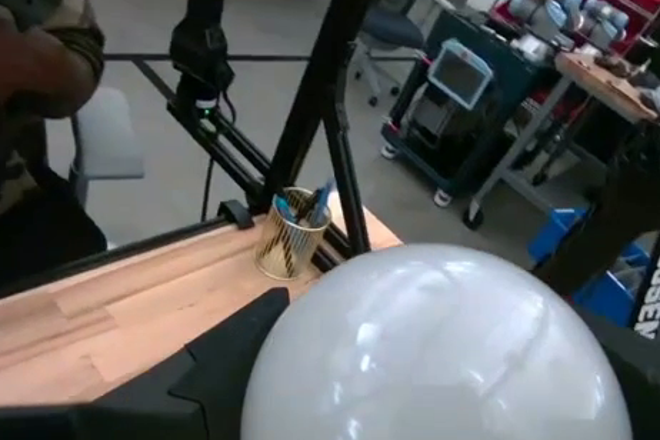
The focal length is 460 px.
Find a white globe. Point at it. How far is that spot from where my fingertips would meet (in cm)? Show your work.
Where the fingertips would meet: pixel (412, 310), depth ≈ 10.9 cm
White globe: pixel (437, 366), depth ≈ 6.8 cm
Forward = object depth − fingertip depth = 6.8 − 10.9 = -4.1 cm
Right of the fingertips ≈ 0.0 cm
Down from the fingertips ≈ 0.1 cm
Distance = √(forward² + right² + down²) = √((-4.1)² + 0.0² + 0.1²) = 4.1 cm
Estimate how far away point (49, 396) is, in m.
0.41
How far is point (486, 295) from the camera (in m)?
0.08
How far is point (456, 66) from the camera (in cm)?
225.5
